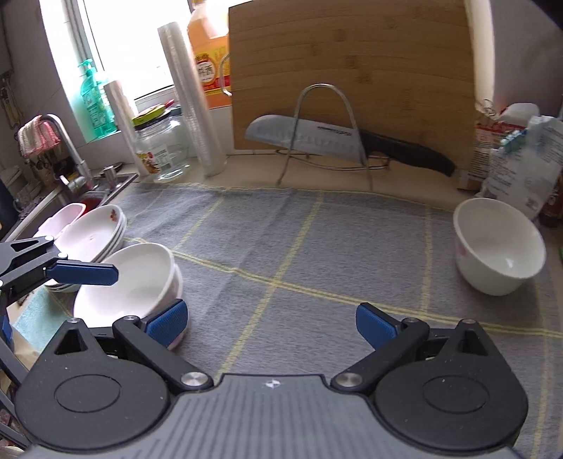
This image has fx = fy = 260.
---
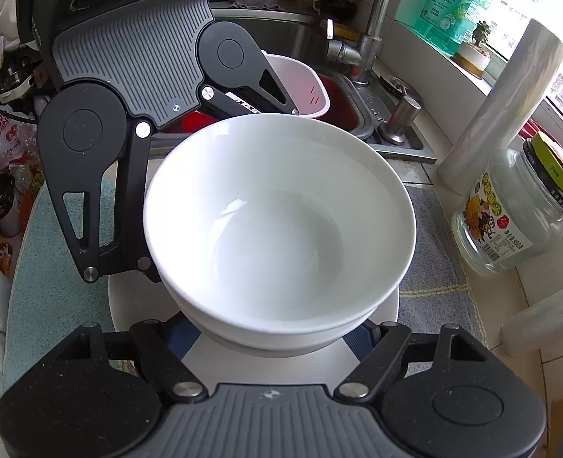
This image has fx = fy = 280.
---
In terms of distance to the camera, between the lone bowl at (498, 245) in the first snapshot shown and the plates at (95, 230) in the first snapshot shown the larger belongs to the plates.
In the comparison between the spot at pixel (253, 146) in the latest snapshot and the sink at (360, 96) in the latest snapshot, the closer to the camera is the spot at pixel (253, 146) in the latest snapshot.
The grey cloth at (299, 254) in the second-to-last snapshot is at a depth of 29 cm.
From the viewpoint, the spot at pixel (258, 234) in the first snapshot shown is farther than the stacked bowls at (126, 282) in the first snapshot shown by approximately 9 cm.
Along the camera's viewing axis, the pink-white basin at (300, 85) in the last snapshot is 40 cm out.
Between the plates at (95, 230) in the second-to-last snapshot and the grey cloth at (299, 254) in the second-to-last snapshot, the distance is 36 cm.
